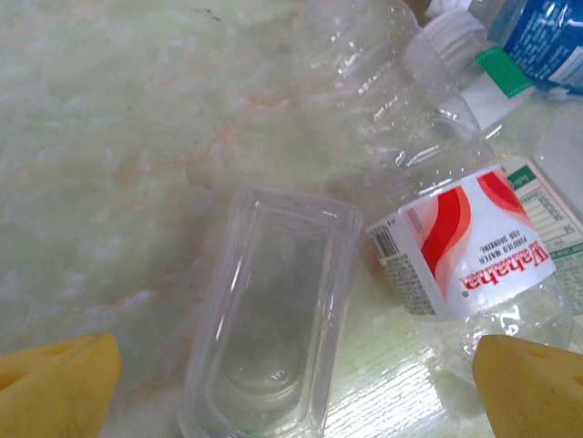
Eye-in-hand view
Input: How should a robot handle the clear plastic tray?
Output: Grip it gently by its sides so the thin plastic doesn't bend or crack.
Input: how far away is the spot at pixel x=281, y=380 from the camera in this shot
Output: 18.2 cm
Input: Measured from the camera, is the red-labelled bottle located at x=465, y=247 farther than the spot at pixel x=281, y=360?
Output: nope
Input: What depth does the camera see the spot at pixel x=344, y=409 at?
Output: 18.1 cm
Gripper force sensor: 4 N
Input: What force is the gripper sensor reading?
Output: The gripper force sensor reads 4 N.
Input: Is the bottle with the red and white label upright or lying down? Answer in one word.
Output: Lying
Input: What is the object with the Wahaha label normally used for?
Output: Holding drinking water
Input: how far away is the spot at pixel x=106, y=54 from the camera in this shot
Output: 21.1 cm
